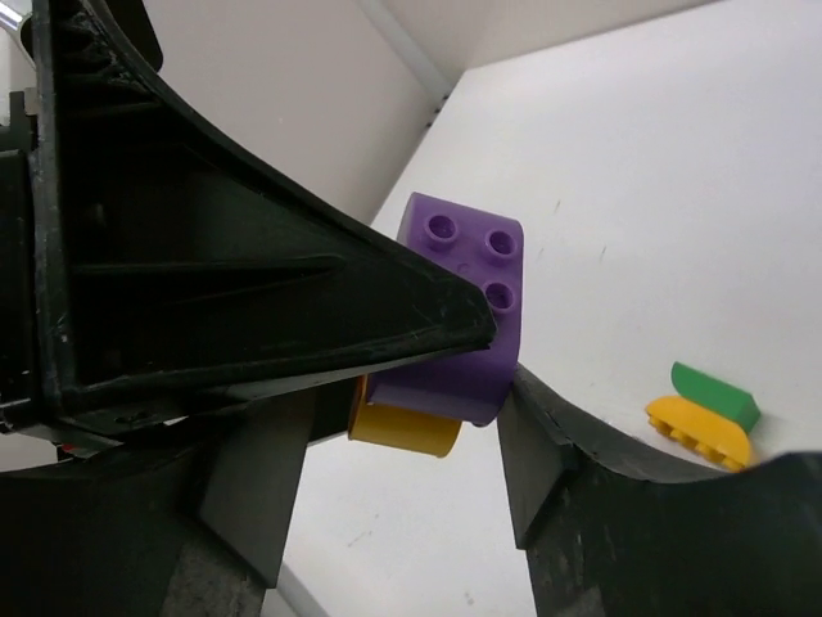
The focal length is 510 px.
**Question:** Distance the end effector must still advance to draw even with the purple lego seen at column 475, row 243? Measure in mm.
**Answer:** 19

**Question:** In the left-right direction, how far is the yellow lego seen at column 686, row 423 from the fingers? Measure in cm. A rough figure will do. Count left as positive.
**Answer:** -16

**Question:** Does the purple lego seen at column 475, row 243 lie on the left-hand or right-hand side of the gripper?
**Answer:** right

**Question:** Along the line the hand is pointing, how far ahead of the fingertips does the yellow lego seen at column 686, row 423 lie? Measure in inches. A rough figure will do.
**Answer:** 2

